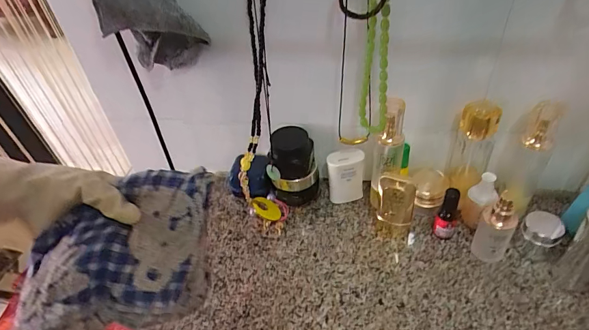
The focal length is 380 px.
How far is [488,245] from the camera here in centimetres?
52.3

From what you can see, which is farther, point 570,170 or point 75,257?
point 570,170

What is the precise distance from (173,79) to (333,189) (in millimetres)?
306

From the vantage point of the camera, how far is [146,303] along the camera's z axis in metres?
0.350

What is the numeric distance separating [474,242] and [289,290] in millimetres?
274

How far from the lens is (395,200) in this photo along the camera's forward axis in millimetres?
533

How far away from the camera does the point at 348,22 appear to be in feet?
1.428

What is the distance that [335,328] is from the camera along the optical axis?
48.6 cm

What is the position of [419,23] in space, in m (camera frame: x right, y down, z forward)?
(0.157, -0.178, 0.485)

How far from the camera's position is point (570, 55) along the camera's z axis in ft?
1.563

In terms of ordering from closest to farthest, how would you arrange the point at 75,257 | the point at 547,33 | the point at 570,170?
the point at 75,257 → the point at 547,33 → the point at 570,170

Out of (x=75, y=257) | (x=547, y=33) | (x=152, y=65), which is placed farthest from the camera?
(x=152, y=65)

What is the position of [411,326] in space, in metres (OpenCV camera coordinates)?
(0.145, 0.201, 0.478)

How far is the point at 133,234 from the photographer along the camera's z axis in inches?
14.45

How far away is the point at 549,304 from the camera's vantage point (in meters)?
0.483

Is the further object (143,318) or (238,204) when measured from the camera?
(238,204)

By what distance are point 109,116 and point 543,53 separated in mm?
639

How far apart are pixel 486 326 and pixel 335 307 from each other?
0.185 meters

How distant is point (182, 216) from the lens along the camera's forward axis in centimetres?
37.4

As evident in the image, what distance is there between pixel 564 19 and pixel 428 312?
15.14 inches

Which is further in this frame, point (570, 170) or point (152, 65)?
point (570, 170)

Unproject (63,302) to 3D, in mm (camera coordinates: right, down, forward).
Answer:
(-201, 120, 334)

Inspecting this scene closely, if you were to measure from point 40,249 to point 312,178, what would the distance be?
1.198 feet
